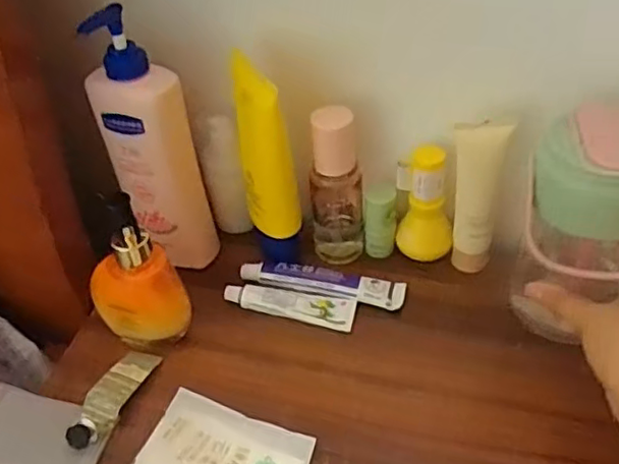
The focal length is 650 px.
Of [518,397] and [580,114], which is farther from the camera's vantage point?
[518,397]

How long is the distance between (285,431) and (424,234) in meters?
0.206

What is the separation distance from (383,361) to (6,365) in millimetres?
296

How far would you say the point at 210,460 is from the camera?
42.1cm

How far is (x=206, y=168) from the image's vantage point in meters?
0.556

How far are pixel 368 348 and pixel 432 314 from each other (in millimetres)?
59

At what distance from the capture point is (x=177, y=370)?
47.5 centimetres

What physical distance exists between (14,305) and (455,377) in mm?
383

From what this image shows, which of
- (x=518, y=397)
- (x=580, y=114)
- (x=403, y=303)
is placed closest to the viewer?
(x=580, y=114)

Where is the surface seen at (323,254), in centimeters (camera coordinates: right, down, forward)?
(1.2, 2.0, 57.6)

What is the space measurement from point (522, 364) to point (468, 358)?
38mm

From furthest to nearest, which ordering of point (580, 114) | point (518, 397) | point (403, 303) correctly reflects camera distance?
point (403, 303) > point (518, 397) > point (580, 114)

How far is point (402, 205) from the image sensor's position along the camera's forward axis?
53.6 centimetres

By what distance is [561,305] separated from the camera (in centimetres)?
42.2

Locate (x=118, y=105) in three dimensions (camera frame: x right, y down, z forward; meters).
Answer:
(-0.138, -0.091, 0.464)

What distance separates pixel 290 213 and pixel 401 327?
4.88 inches

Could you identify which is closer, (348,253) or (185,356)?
(185,356)

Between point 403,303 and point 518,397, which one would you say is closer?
point 518,397

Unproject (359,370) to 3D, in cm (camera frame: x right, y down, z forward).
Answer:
(3.7, 10.3, 48.3)

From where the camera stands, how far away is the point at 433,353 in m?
0.492

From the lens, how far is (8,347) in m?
0.511

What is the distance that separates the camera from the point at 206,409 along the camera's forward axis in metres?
0.449

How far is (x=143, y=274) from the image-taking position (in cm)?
44.9
